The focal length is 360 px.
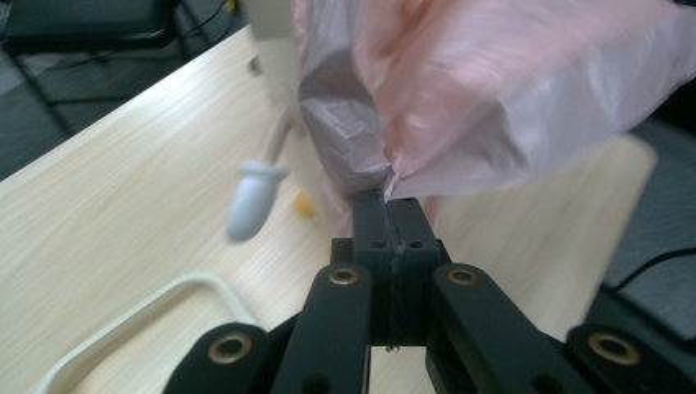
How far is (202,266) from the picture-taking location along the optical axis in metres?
0.380

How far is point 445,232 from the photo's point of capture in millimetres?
419

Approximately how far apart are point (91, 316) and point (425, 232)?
394mm

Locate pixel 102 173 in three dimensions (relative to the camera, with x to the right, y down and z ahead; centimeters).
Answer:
(-29.5, -2.9, 42.3)

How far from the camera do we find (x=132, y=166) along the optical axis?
1.410 feet

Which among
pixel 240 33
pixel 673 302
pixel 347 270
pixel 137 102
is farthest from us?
pixel 673 302

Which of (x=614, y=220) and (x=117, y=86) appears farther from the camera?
(x=117, y=86)

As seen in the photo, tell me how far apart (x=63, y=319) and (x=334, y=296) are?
1.337 ft

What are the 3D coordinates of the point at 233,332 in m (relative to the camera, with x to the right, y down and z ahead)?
(-0.019, 0.023, 0.059)

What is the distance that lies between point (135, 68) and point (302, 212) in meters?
1.329

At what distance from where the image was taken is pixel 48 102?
1031 mm

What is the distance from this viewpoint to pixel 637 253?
116.6 centimetres

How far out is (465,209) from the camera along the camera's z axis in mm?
436

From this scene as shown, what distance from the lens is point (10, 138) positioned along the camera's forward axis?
1.192 meters

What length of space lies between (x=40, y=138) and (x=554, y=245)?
5.016ft

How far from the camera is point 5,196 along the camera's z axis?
0.401 metres

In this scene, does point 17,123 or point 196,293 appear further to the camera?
point 17,123
